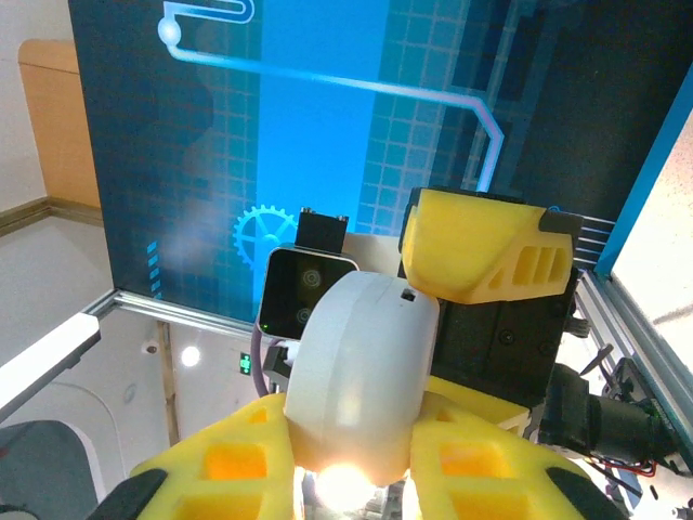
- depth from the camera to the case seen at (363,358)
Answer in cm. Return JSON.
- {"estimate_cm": 7.8}
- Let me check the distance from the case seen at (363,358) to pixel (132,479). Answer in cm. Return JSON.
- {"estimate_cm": 4.1}
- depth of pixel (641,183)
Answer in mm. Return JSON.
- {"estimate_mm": 616}
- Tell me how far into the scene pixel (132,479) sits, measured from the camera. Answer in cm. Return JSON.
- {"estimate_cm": 6.0}
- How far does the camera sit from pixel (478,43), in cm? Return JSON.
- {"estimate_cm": 60.0}
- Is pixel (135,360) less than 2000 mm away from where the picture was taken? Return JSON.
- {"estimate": false}
